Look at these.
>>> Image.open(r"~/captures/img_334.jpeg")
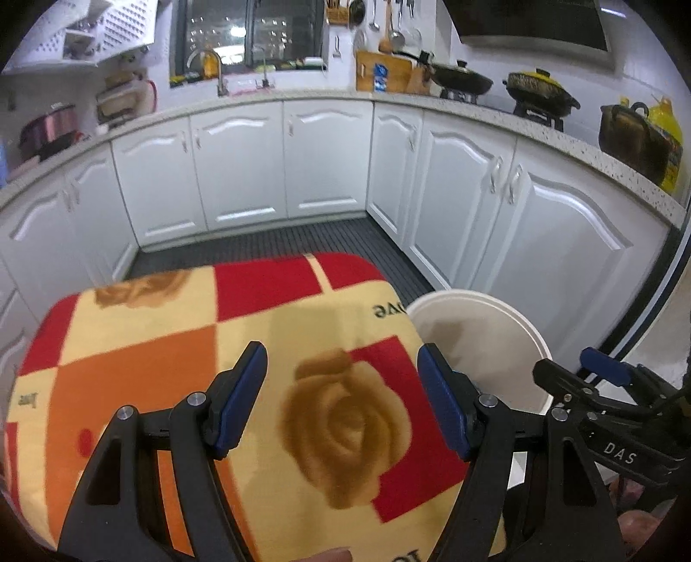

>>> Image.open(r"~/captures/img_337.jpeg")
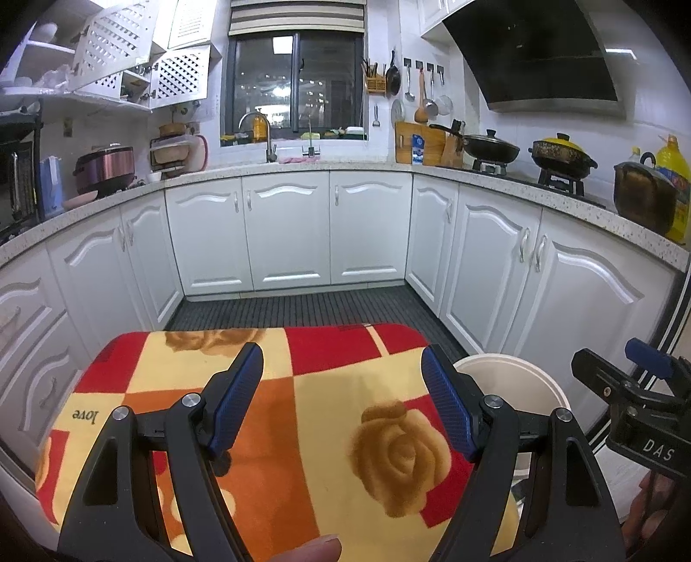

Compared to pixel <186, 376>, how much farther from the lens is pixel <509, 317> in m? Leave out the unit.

0.44

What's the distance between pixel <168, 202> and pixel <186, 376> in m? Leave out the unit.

1.25

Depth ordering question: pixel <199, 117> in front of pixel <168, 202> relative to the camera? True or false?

false

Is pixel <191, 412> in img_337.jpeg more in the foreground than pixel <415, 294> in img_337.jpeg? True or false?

true

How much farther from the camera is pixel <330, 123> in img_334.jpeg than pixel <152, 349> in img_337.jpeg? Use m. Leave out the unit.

0.81

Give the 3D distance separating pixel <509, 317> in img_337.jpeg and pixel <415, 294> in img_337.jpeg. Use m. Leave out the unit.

0.82

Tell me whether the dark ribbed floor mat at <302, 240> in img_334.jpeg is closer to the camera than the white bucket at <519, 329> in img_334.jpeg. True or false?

false

